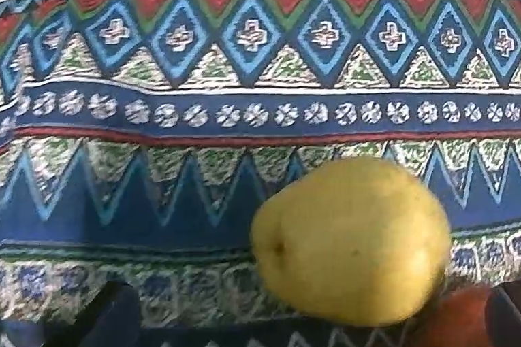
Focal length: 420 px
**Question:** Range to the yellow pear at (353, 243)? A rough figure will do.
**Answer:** around 13 centimeters

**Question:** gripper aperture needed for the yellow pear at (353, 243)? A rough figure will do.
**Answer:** around 7 centimeters

